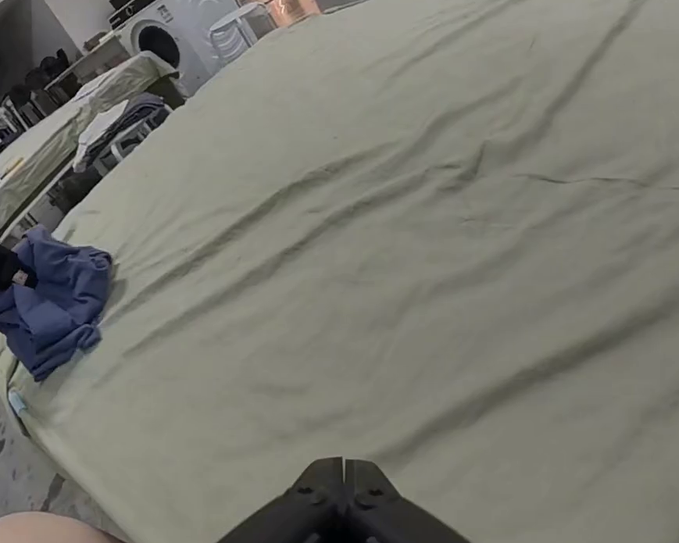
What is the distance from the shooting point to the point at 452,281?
30.9 centimetres

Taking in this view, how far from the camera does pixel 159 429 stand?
32.7 centimetres

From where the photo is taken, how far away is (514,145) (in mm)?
381

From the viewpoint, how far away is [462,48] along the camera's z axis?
58.3 centimetres

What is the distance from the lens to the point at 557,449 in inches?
8.00

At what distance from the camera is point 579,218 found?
11.69 inches

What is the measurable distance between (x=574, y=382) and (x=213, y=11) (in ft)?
9.91

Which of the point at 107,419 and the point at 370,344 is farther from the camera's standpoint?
the point at 107,419

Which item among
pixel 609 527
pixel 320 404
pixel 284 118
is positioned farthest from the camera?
pixel 284 118

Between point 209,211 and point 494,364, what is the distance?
40.7 cm

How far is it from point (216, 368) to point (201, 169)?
15.94 inches

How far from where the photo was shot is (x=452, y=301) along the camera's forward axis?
0.975 feet

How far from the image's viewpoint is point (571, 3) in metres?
0.58

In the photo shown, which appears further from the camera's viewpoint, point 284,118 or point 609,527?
point 284,118

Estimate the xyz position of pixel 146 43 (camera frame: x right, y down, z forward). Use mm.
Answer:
(-1265, -1501, 2507)

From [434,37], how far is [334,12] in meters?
0.57

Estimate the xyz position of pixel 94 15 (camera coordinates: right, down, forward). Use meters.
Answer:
(-3.920, -4.117, 5.672)

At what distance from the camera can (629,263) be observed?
25.4 centimetres

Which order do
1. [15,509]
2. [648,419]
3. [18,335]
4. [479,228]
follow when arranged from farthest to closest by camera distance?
1. [15,509]
2. [18,335]
3. [479,228]
4. [648,419]

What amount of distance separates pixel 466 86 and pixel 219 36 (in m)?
2.22

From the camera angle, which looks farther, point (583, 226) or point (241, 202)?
point (241, 202)

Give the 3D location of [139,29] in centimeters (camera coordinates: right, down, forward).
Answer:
(-128.4, -156.1, 241.1)

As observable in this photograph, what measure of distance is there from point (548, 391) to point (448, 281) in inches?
4.34
